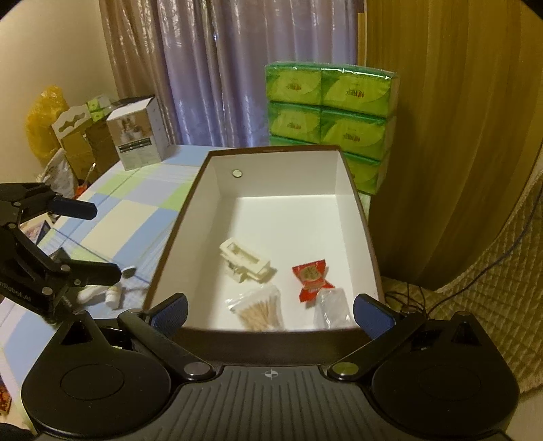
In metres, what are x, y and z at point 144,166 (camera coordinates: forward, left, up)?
(0.711, 0.391, 0.217)

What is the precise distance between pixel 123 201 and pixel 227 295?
430 mm

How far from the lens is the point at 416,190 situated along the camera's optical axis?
567 millimetres

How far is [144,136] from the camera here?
0.633m

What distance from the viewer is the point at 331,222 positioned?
457 millimetres

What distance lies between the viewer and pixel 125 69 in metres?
1.038

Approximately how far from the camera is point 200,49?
82.7 centimetres

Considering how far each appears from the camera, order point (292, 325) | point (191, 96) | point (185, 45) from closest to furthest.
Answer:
point (292, 325) < point (185, 45) < point (191, 96)

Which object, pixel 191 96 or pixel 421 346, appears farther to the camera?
pixel 191 96

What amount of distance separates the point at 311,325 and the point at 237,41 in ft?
3.218

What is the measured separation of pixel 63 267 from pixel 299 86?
0.464 metres

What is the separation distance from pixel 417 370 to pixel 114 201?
72.4 cm

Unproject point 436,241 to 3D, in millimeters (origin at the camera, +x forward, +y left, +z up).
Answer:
(634, -501, -19)

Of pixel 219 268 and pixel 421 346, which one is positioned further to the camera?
pixel 219 268

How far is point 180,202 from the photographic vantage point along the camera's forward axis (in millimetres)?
558

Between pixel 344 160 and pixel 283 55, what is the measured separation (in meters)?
0.637

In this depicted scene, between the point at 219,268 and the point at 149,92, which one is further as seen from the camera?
the point at 149,92

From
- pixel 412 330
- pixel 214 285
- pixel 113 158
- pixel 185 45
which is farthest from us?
pixel 113 158

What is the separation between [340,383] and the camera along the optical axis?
50 millimetres

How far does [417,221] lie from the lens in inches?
24.64

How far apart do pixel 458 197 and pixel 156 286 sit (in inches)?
26.78

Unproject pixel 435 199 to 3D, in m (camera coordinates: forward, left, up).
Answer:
(0.552, -0.436, 0.093)

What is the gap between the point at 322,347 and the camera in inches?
8.25
